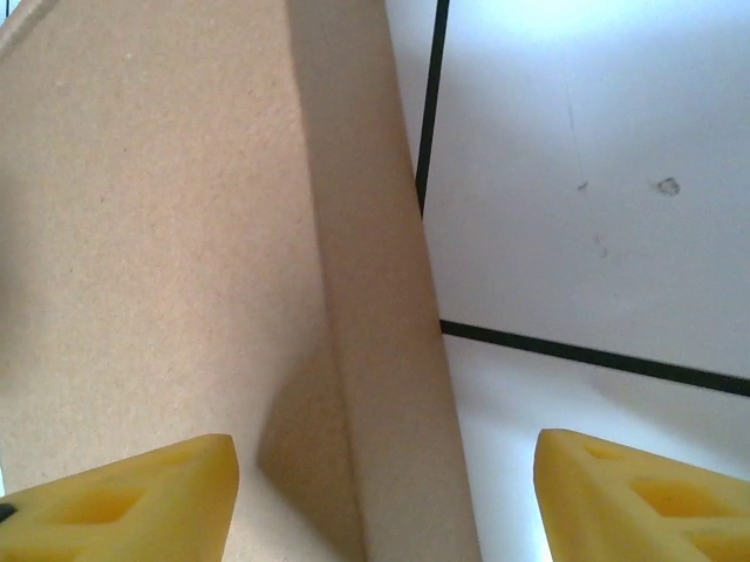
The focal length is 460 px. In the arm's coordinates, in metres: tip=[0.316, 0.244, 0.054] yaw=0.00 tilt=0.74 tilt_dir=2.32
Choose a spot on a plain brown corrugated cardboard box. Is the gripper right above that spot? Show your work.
Plain brown corrugated cardboard box: at (215, 268)
Going straight down, the gripper lands at: (384, 456)
Offset right in the picture ≈ -0.037 m
Offset up in the picture ≈ 0.040 m
Picture right, in the arm's axes = (cos(yaw), sin(yaw)) = (cos(0.00), sin(0.00)) = (1.000, 0.000)
Picture up, in the arm's axes = (-sin(yaw), cos(yaw)) = (0.000, 1.000)
Move = offset right × picture right + offset up × picture up = -0.037 × (1.000, 0.000) + 0.040 × (0.000, 1.000) = (-0.037, 0.040) m
Target = tip + move = (0.316, 0.244) + (-0.037, 0.040) = (0.279, 0.284) m
Distance to move = √((-0.037)² + 0.040²) = 0.054 m
Lined up (within 0.02 m)? 0.054 ≥ 0.02, so no
